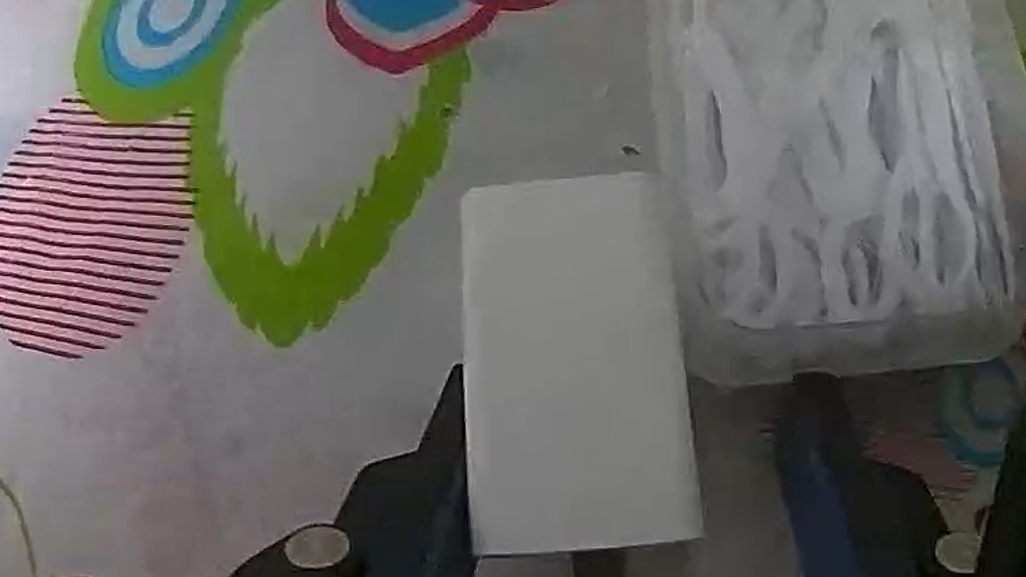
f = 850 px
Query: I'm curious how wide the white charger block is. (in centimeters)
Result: 2.5 cm
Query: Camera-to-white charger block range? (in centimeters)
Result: 9.3 cm
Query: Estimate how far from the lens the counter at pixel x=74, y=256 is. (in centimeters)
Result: 14.1 cm
